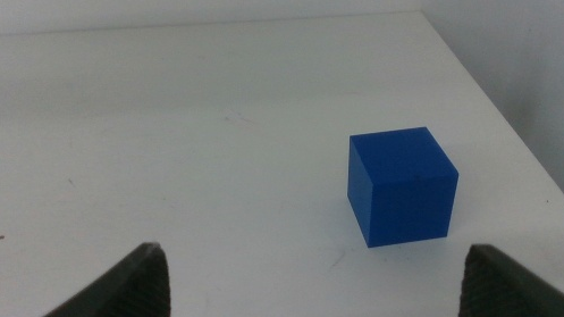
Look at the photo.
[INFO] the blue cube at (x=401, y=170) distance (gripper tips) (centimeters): 18.4
